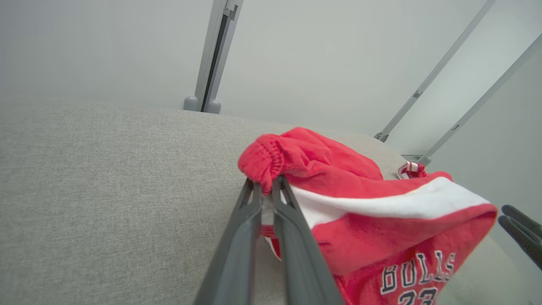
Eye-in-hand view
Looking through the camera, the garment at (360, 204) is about 11 cm away.
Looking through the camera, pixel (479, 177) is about 85 cm away.
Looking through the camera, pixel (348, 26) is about 67 cm away.
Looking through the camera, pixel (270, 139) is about 10 cm away.
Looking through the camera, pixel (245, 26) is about 56 cm away.
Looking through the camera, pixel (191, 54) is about 55 cm away.
